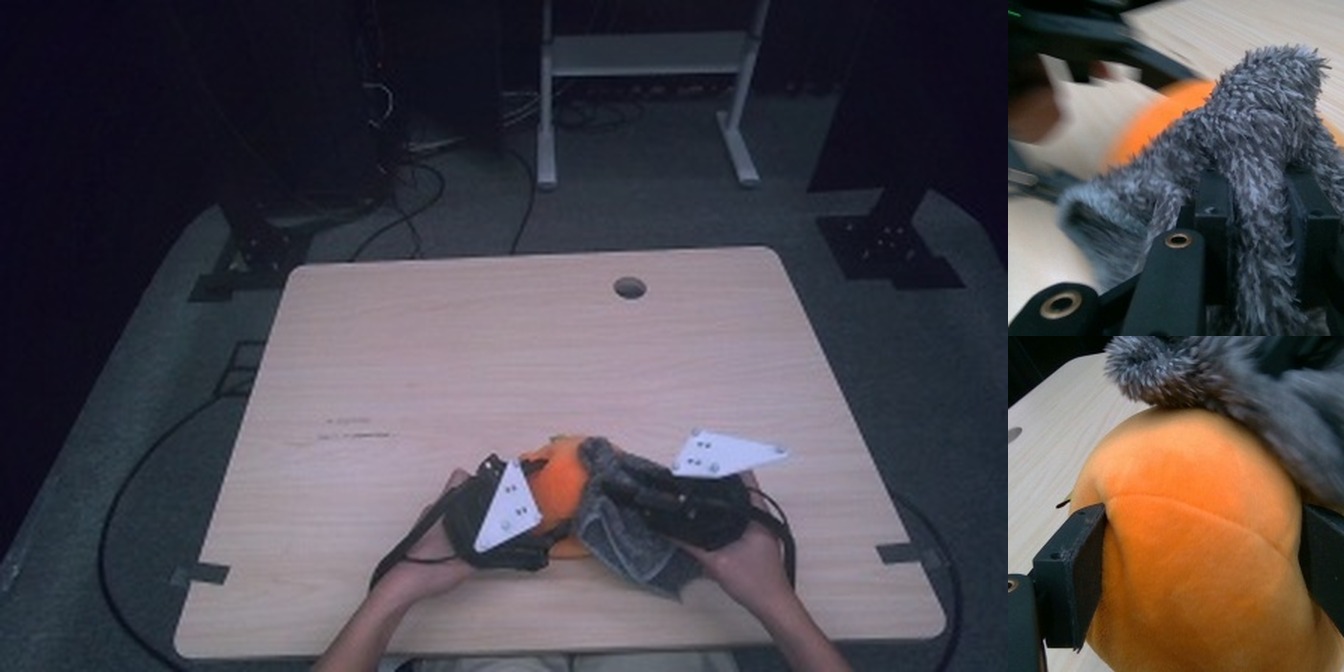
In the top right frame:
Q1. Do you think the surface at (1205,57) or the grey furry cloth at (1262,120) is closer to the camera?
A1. Looks like the grey furry cloth at (1262,120).

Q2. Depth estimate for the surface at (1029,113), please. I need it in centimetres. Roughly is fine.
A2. 19 centimetres from the camera.

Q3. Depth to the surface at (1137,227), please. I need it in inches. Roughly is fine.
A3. The surface at (1137,227) sits about 4 inches away.

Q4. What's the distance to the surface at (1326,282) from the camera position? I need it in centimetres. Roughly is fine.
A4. Estimated at 7 centimetres.

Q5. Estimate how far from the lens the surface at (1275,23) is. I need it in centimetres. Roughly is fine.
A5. That's 44 centimetres.

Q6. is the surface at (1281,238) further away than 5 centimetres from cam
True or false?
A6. true

